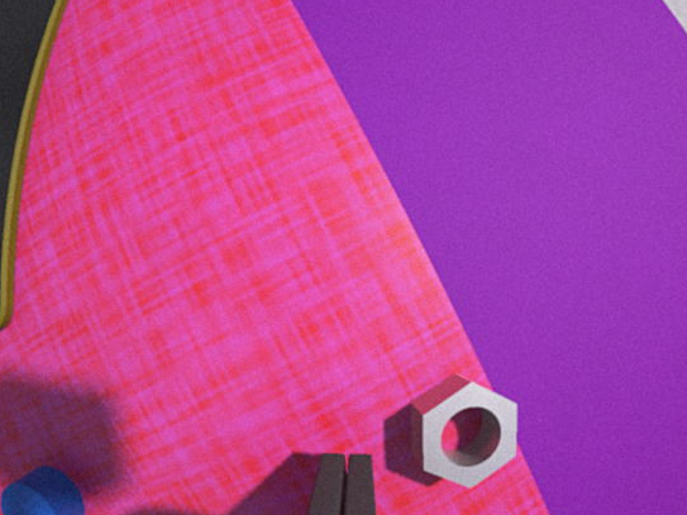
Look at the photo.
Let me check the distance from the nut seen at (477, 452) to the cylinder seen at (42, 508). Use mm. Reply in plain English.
The nut seen at (477, 452) and the cylinder seen at (42, 508) are 155mm apart.
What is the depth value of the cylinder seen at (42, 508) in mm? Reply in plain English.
The estimated depth of the cylinder seen at (42, 508) from the camera is 111mm.
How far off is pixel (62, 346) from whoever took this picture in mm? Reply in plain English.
The camera is separated from pixel (62, 346) by 136mm.
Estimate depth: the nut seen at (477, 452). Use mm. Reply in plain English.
The distance from the camera to the nut seen at (477, 452) is 135mm.
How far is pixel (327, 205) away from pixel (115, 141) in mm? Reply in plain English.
The vector from pixel (327, 205) to pixel (115, 141) has a length of 83mm.
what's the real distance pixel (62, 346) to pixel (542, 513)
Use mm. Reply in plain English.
From pixel (62, 346) to pixel (542, 513) it is 196mm.
